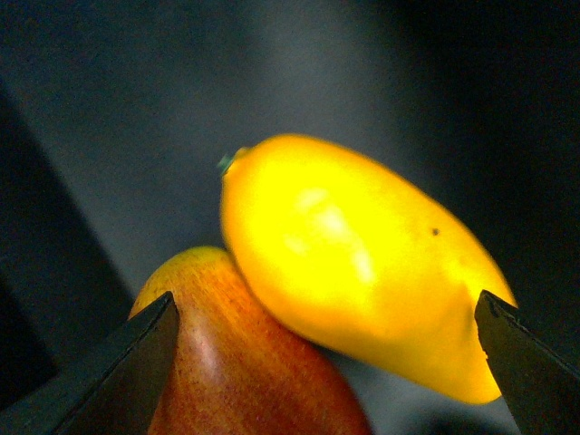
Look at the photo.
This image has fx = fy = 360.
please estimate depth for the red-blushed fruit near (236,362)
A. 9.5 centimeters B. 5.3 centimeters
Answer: A.
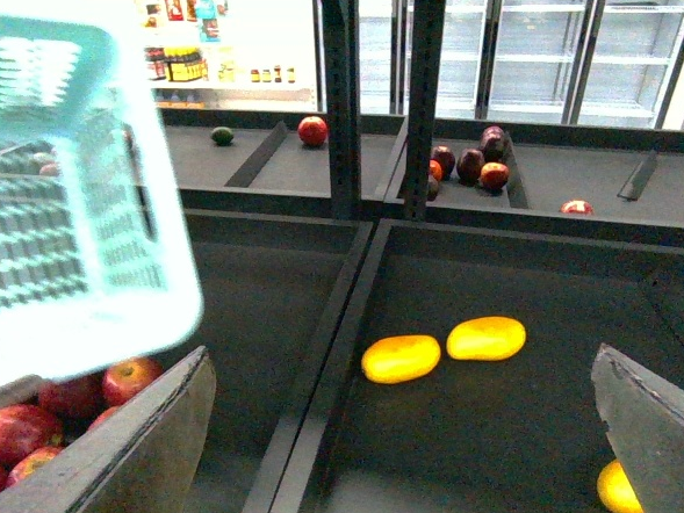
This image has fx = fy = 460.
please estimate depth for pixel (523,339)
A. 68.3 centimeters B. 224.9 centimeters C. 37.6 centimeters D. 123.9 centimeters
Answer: A.
